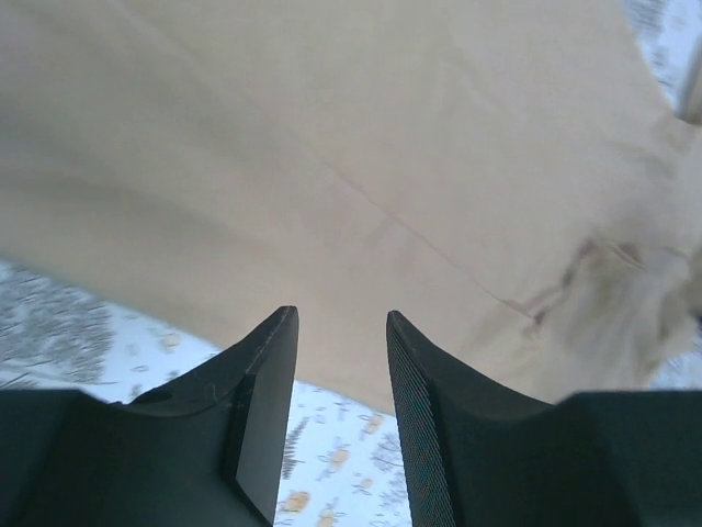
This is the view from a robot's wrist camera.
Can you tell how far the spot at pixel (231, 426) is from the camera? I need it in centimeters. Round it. around 7cm
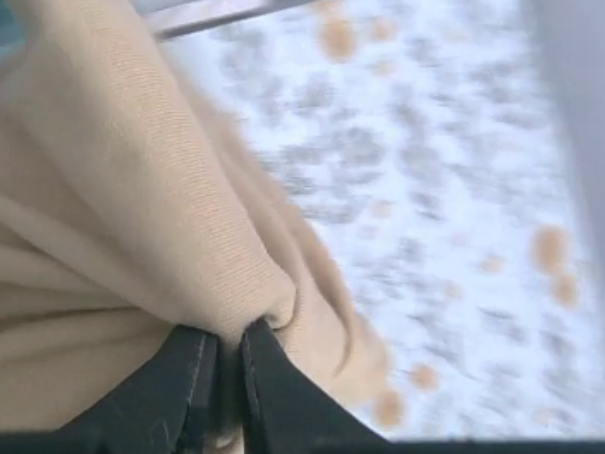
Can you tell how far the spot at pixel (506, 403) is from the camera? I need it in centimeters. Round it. around 57cm
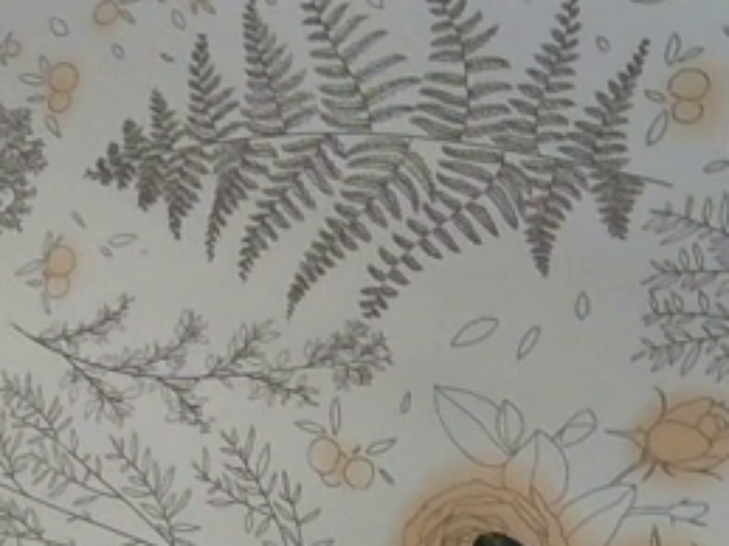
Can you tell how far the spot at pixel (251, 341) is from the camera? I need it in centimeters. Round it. around 31cm
